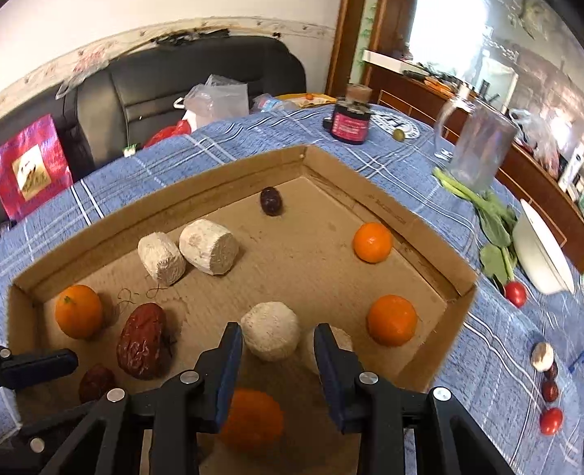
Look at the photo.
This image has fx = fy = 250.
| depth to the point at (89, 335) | 11.0 centimetres |
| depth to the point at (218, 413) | 6.1 centimetres |
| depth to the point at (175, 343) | 12.8 centimetres |
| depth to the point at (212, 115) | 61.8 centimetres |
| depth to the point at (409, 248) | 19.7 centimetres |
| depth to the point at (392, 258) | 20.1 centimetres |
